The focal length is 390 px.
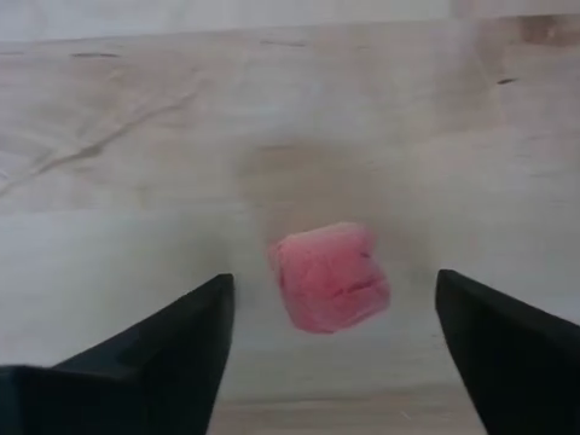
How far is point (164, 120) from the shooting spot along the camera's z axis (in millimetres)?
107

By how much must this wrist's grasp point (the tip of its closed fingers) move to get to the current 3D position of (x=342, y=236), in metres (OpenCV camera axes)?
(0.002, -0.015, 0.000)

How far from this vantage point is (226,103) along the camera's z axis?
107mm

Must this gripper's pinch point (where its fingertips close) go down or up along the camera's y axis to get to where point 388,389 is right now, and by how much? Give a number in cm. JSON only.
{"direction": "down", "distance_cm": 3.3}

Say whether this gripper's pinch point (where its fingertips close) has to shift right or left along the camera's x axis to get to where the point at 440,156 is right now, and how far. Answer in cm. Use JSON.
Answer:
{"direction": "right", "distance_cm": 3.0}

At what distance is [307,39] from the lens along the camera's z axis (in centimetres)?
10.5

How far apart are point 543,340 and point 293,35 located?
9.1cm

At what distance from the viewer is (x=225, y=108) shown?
0.107 metres

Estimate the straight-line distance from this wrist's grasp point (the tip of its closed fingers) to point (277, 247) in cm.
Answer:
2.0

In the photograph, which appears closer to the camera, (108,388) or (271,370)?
(108,388)

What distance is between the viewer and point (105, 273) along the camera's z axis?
11.1 cm

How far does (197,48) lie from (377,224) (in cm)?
6.9

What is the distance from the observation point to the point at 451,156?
0.362 feet

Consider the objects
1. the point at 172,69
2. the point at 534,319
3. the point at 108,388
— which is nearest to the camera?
the point at 108,388

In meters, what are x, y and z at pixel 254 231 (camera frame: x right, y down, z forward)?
(-0.010, 0.004, 0.111)

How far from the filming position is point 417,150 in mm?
110

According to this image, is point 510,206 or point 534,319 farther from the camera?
point 510,206

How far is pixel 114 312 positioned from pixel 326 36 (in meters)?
0.097

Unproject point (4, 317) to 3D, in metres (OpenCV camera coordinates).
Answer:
(-0.082, 0.029, 0.112)

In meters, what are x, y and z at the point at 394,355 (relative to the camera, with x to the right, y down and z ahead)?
(0.032, 0.042, 0.117)

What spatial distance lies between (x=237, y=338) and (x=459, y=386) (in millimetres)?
70

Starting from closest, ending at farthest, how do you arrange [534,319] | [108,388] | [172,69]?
[108,388] → [534,319] → [172,69]

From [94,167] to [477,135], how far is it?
107 millimetres

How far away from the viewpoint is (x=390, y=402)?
119 mm

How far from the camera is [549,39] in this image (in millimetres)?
107

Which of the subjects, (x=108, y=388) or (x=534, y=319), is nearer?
(x=108, y=388)
